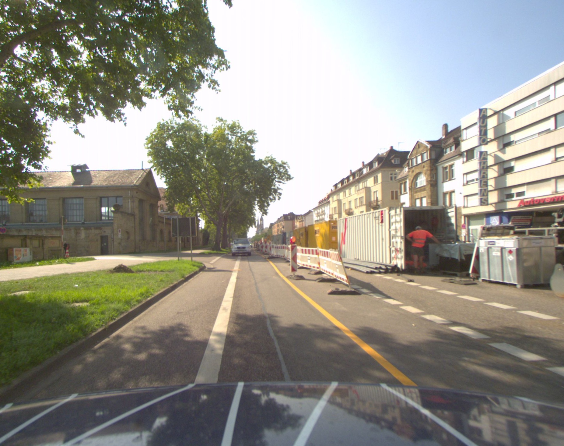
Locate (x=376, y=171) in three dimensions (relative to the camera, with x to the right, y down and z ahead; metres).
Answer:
(18.60, -10.33, 61.58)

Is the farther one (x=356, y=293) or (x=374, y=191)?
(x=374, y=191)

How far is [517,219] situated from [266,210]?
31796 mm

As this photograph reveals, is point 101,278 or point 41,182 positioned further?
point 101,278

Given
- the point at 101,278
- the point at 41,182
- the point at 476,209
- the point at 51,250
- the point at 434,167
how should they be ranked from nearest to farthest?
1. the point at 41,182
2. the point at 101,278
3. the point at 51,250
4. the point at 476,209
5. the point at 434,167

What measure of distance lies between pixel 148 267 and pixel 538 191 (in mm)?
35365

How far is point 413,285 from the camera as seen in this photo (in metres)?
9.14

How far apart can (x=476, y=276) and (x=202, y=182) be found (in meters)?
37.4

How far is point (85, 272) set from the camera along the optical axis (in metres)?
11.7

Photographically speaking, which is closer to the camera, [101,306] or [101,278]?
[101,306]

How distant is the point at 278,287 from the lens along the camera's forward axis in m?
9.56

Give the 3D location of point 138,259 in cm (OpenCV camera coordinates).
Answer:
(-1121, 278, 1995)

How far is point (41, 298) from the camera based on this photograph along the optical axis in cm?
628

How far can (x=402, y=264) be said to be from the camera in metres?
11.0

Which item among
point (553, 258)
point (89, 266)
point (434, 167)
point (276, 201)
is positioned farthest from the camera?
point (276, 201)

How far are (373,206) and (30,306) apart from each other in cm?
6088

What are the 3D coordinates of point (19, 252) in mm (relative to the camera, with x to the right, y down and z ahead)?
(-14456, 1584, 13163)

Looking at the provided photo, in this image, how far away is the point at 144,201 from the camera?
114 ft

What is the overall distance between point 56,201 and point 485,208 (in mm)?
49752

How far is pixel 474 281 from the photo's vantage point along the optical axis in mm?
9368

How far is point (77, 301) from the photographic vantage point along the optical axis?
6006 millimetres

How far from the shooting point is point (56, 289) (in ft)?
25.0

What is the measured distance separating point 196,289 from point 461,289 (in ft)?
26.6
